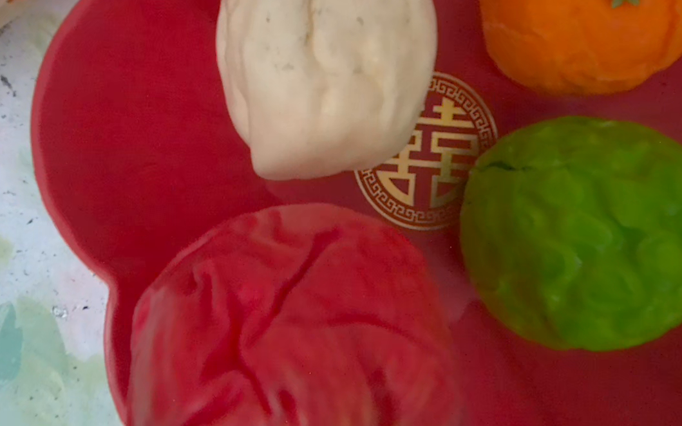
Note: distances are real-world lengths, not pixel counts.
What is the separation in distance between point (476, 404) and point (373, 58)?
0.422ft

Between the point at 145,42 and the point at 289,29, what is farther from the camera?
the point at 145,42

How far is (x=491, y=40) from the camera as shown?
15.2cm

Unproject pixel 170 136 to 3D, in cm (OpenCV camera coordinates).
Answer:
(-5.9, -2.5, 14.3)

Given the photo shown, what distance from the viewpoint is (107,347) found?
0.404ft

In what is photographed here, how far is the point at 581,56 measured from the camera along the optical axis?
5.33 inches

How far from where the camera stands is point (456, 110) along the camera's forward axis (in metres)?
0.18

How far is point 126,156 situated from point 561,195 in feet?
0.42

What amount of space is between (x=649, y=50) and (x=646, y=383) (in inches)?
4.15

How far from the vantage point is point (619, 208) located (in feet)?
0.40

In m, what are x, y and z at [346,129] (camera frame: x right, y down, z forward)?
(0.001, -0.021, 0.117)

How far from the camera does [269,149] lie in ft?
0.39

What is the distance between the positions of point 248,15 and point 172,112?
0.174 feet

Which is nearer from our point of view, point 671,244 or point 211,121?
point 671,244

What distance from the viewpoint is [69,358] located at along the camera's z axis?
0.558ft

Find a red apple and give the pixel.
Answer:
(294, 354)

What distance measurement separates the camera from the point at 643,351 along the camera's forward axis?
0.556 feet

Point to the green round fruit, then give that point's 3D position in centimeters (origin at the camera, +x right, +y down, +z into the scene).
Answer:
[592, 233], at (6.5, 0.5, 12.2)

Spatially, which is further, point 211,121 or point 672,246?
point 211,121
